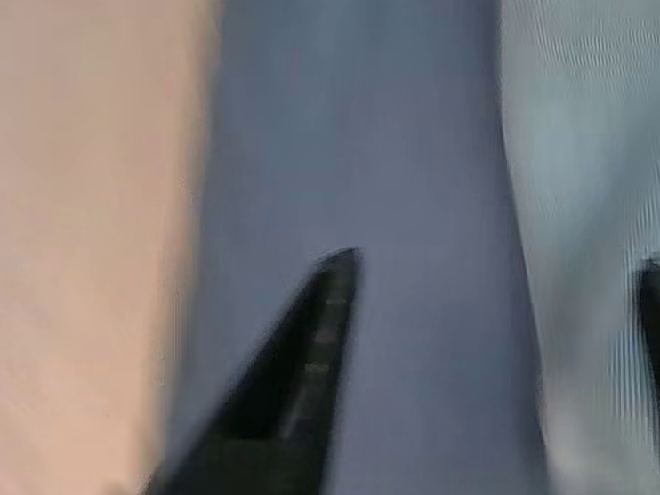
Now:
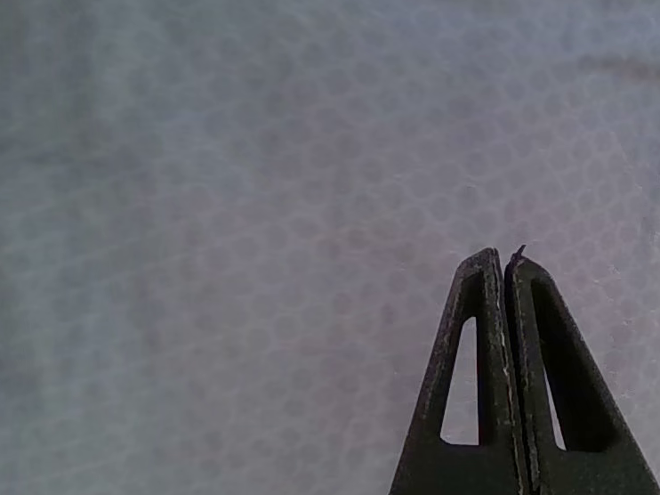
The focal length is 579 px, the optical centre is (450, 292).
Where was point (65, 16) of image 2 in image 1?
[227, 363]
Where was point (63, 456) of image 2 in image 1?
out of view
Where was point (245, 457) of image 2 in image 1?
out of view
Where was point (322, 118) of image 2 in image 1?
[389, 414]
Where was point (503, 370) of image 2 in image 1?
on the gripper
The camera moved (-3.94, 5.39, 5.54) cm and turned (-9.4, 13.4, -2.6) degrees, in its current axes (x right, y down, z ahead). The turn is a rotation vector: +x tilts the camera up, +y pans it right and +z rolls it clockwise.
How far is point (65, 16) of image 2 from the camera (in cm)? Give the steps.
Match in image 1: (227, 363)
Lens distortion: too large to triangulate
Depth by eye ≈ 13.5 cm
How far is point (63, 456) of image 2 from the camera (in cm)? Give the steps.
Match in image 1: out of view, so can't triangulate
Depth by eye ≈ 15.7 cm
